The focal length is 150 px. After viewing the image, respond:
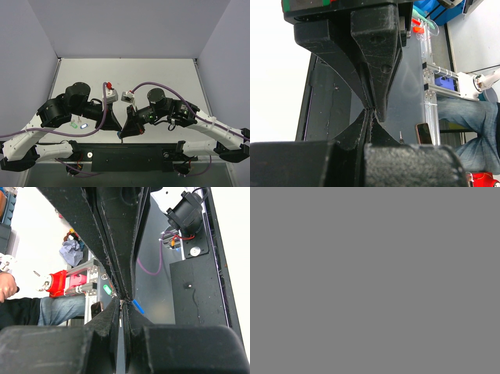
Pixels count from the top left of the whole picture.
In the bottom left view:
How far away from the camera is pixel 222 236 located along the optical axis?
0.43 meters

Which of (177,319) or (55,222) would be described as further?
(55,222)

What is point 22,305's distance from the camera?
1018mm

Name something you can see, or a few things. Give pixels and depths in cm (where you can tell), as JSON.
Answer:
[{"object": "bright blue cap", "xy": [137, 305]}, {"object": "green key", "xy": [106, 289], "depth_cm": 68.0}]

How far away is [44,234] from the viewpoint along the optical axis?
89.06 inches

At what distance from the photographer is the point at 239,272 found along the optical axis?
38.4 cm

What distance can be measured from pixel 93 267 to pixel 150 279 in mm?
344

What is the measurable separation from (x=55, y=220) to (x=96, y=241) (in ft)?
9.06

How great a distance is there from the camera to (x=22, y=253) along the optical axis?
6.512 feet

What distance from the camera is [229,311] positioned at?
15.02 inches

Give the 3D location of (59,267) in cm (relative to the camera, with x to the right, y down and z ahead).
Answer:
(-99.0, -19.7, 233.5)

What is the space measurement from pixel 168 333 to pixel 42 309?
1.13 meters

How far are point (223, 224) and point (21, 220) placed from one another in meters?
2.43

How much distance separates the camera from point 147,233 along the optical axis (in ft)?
1.99

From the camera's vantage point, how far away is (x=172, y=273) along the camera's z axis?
1.643 feet

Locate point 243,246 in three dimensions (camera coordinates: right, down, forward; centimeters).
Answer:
(30.6, -8.6, 39.1)

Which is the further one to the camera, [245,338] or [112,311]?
[245,338]

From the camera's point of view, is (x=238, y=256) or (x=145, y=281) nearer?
(x=238, y=256)
